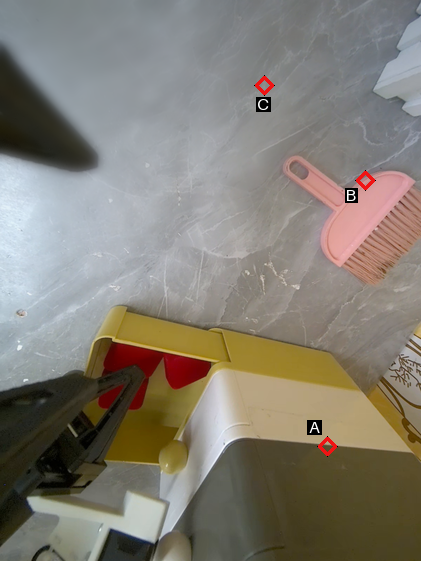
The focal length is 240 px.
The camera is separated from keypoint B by 25 centimeters.
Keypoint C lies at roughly 21 centimeters from the camera.
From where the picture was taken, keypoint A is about 21 centimeters away.
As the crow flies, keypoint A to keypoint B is 27 centimeters.
